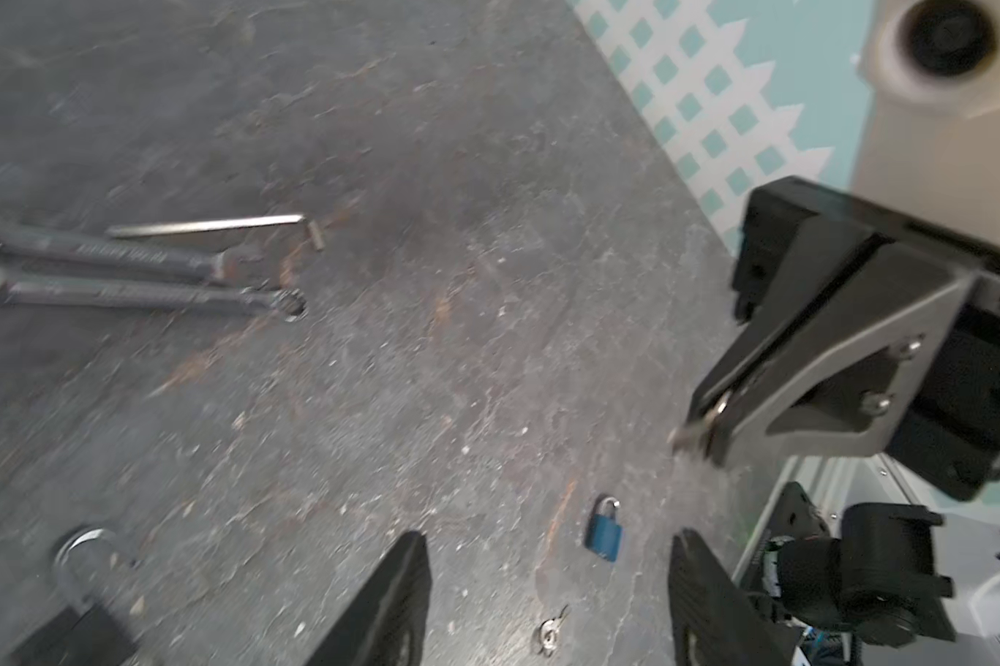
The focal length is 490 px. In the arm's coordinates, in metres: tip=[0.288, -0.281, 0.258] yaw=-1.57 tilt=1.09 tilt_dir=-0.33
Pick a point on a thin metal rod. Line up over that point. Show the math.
Thin metal rod: pixel (206, 226)
Going straight down, the gripper lands at: (304, 583)
Error right in the picture: about -0.103 m
Error up in the picture: about 0.188 m
Picture right, in the arm's axes = (cos(yaw), sin(yaw)) = (cos(-1.57), sin(-1.57)) = (0.001, -1.000)
Picture up, in the arm's axes = (-sin(yaw), cos(yaw)) = (1.000, 0.001)
Move = error right * picture right + error up * picture up = -0.103 * (0.001, -1.000) + 0.188 * (1.000, 0.001) = (0.188, 0.103) m
Goal = tip + move = (0.288, -0.281) + (0.188, 0.103) = (0.476, -0.178) m
Distance to move = sqrt(0.188^2 + 0.103^2) = 0.214 m
Lined up before the move (within 0.02 m)? 0.214 >= 0.02, so no
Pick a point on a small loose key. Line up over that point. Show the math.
Small loose key: pixel (549, 634)
Going straight down, the gripper lands at: (304, 583)
Error right in the picture: about 0.164 m
Error up in the picture: about -0.029 m
Picture right, in the arm's axes = (cos(yaw), sin(yaw)) = (cos(-1.57), sin(-1.57)) = (0.001, -1.000)
Picture up, in the arm's axes = (-sin(yaw), cos(yaw)) = (1.000, 0.001)
Move = error right * picture right + error up * picture up = 0.164 * (0.001, -1.000) + (-0.029) * (1.000, 0.001) = (-0.029, -0.164) m
Goal = tip + move = (0.288, -0.281) + (-0.029, -0.164) = (0.259, -0.445) m
Distance to move = sqrt((-0.029)^2 + (-0.164)^2) = 0.167 m
Lined up before the move (within 0.02 m)? 0.167 >= 0.02, so no
